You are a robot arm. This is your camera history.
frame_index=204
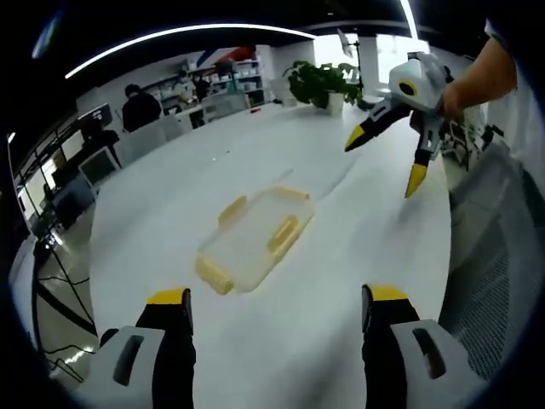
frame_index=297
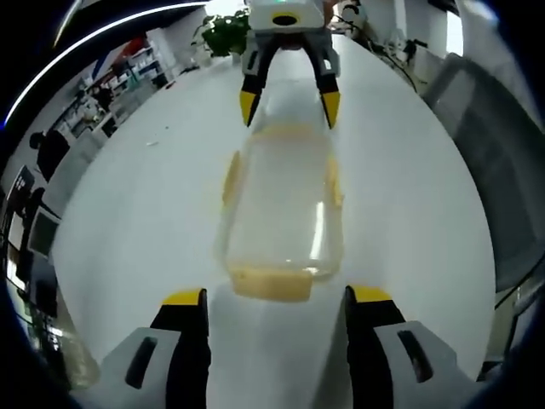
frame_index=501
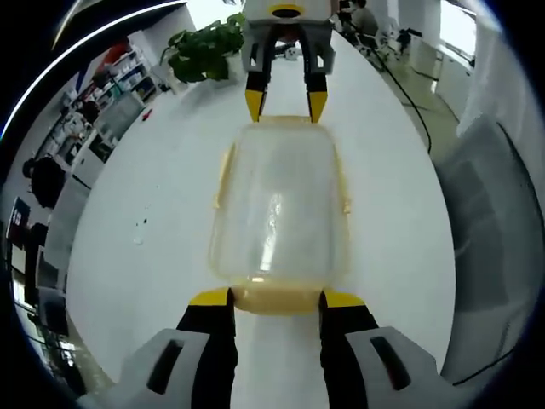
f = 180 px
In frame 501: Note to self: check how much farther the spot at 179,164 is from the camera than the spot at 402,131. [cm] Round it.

7cm.

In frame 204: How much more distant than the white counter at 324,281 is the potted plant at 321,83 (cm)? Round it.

45cm.

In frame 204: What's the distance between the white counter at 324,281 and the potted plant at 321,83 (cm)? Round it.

77cm.

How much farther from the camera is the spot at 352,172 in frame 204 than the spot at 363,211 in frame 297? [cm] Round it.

20cm.

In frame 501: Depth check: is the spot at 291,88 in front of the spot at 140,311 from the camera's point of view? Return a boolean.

False

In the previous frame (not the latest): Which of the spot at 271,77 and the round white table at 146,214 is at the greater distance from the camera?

The spot at 271,77.

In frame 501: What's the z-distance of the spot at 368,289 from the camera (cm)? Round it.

19cm.

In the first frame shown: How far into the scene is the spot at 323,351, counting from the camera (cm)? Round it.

13cm.

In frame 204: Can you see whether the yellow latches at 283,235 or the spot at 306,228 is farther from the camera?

The spot at 306,228.

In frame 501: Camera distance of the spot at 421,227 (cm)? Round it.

21cm.

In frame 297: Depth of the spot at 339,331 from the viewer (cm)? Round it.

11cm.

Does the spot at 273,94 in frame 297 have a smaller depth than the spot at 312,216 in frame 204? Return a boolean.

False

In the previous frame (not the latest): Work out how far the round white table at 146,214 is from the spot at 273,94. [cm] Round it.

31cm.

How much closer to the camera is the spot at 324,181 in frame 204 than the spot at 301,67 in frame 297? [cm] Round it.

7cm.

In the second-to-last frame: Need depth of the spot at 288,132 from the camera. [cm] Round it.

23cm.

